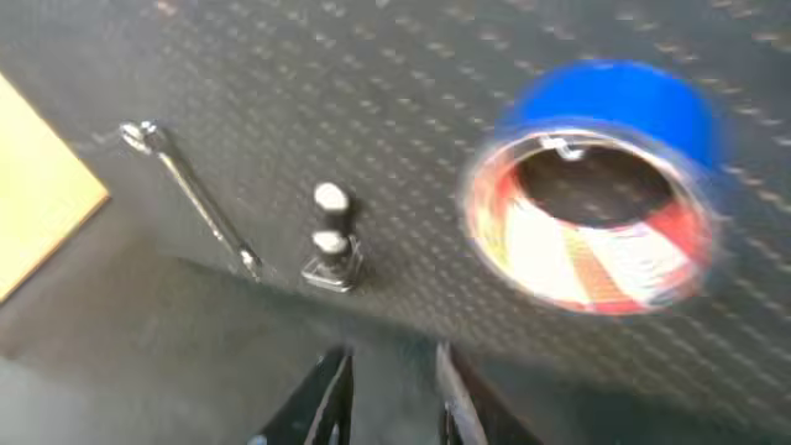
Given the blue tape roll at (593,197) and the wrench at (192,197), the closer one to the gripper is the blue tape roll.
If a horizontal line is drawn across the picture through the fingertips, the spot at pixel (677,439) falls below it.
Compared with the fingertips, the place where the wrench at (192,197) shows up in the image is higher.
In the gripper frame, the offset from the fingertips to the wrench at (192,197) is 22.5 cm left, 10.6 cm down and 32.3 cm forward.
